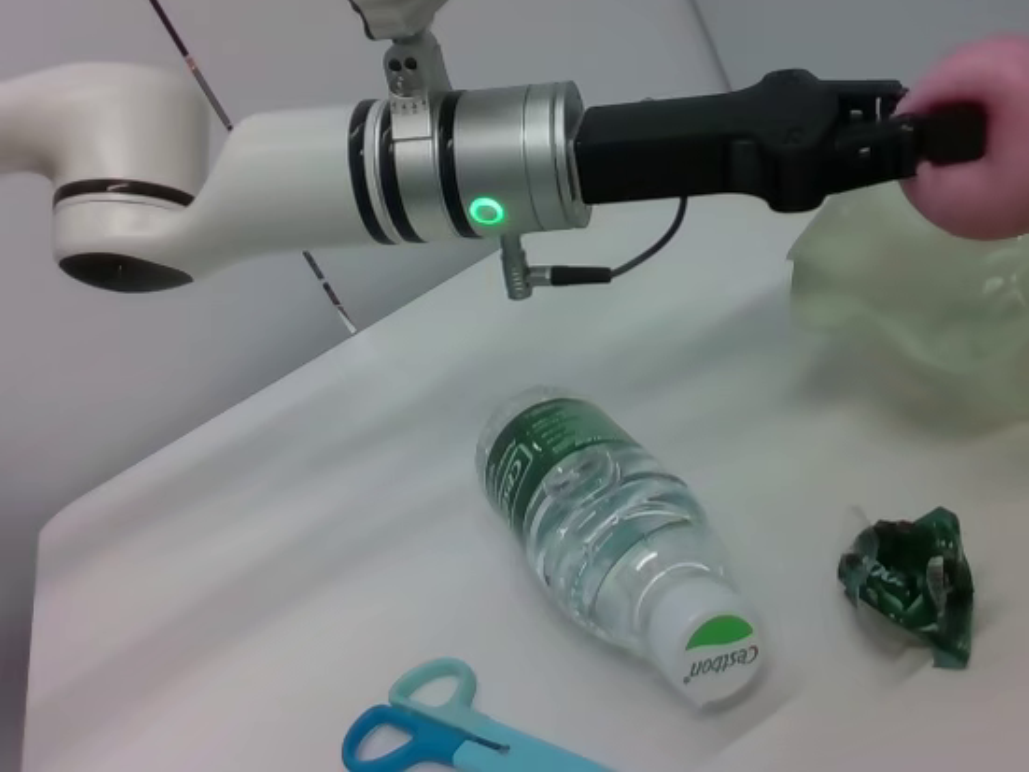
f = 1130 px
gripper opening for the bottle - 0.059 m.
